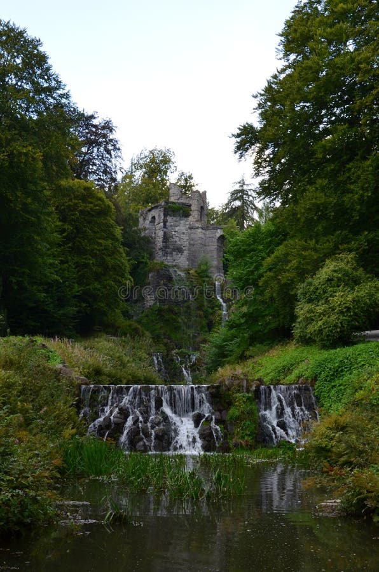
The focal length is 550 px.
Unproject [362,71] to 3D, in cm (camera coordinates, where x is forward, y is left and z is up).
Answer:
(1602, -507, 630)

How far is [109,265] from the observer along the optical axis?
28.2 m

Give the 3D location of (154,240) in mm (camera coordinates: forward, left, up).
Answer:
(40000, 2587, 3333)

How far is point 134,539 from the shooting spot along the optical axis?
5.15 m

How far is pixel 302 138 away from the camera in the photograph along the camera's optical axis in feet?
60.7

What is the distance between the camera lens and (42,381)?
11.4 meters

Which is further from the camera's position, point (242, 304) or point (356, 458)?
point (242, 304)

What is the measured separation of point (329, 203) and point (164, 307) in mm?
19026

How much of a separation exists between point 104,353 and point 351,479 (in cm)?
1521

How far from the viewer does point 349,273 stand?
1614 centimetres

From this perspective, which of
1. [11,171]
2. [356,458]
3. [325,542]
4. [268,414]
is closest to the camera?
[325,542]

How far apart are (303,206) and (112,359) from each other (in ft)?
28.1

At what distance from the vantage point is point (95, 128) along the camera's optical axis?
3516cm

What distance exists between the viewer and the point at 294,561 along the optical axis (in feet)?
14.8

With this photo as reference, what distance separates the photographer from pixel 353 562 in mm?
4480

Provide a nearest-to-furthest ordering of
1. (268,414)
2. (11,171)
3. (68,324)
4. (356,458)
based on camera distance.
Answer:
(356,458), (268,414), (11,171), (68,324)

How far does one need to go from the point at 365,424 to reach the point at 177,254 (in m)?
32.0

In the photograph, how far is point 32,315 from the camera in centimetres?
2464

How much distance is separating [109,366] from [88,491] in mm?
10535

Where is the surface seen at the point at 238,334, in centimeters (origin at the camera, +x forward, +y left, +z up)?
(2156, -192, -192)

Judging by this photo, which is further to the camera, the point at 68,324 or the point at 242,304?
the point at 68,324

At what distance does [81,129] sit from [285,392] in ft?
85.2
